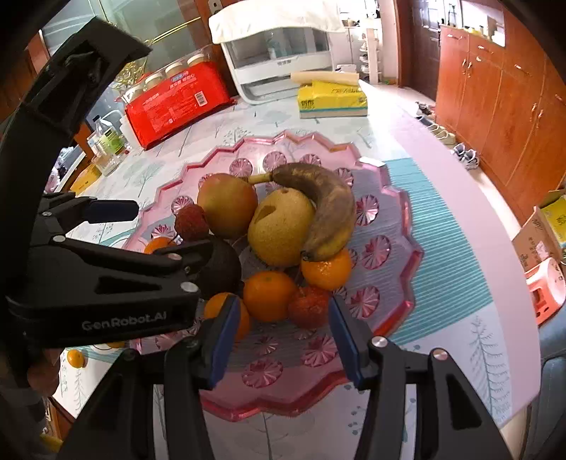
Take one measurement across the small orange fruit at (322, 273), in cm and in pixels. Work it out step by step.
True size ≈ 3.6 cm
Edge pixels: (305, 279), (351, 265)
Size in pixels = √((351 - 305)² + (279 - 265)²) = 48 px
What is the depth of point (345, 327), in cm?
8.7
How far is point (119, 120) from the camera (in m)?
0.484
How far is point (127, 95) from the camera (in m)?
0.375
